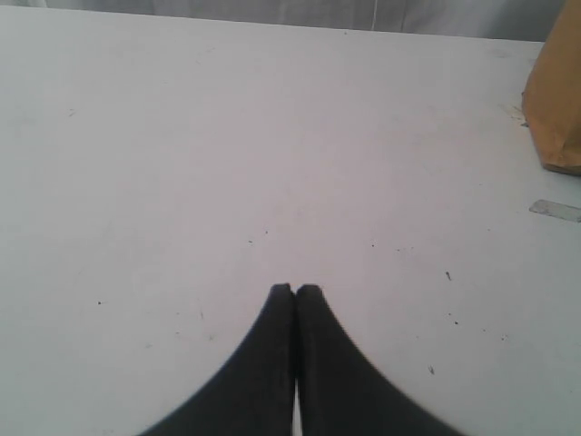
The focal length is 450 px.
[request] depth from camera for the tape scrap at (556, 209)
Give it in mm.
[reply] 378
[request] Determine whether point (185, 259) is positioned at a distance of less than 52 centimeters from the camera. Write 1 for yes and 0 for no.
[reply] 1
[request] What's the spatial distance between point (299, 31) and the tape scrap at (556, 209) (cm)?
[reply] 44.6
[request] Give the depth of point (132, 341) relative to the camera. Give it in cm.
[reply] 26.1
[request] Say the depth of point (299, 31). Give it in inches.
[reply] 26.6
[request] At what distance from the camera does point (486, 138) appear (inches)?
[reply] 18.2
